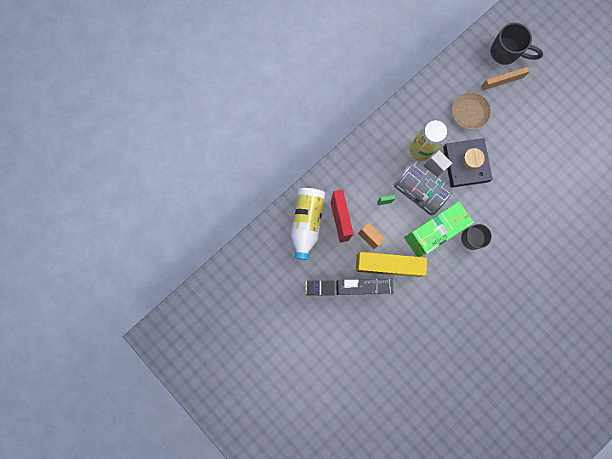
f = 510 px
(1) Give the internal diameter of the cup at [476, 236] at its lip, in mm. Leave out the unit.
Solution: 50
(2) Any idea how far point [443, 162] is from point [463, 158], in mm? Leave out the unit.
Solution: 70
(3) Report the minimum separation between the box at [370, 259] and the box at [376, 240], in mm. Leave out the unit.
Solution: 14
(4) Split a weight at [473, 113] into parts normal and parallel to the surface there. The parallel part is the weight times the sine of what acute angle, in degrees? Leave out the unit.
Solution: 0
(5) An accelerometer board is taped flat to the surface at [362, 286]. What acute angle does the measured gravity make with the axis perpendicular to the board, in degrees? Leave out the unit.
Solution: 0
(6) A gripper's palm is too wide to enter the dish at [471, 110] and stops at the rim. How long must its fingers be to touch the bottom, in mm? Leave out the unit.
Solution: 12
